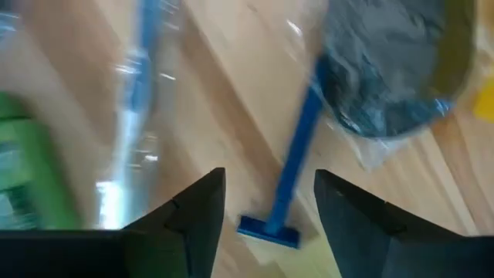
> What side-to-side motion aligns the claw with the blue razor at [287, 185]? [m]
right 0.013 m
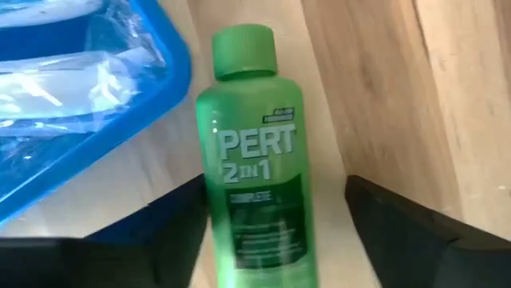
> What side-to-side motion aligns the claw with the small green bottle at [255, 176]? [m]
left 0.010 m
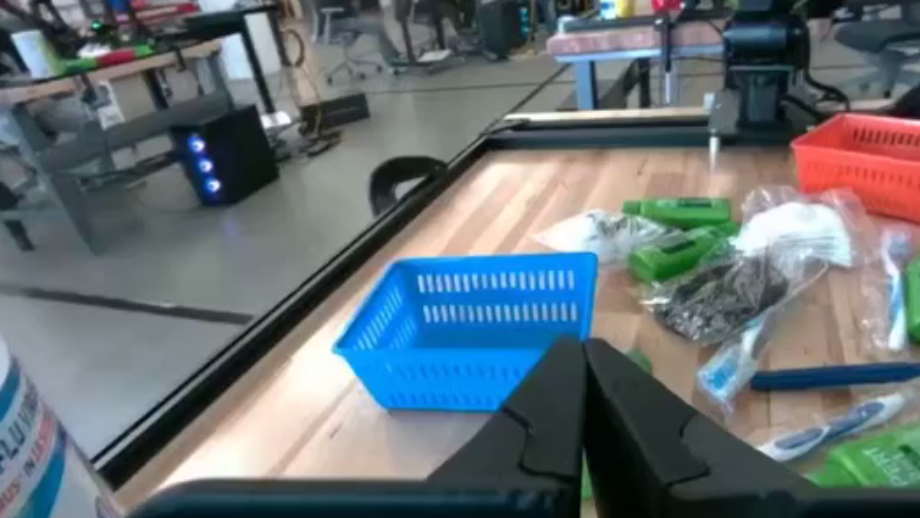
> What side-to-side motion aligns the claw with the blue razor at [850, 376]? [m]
right 0.179 m
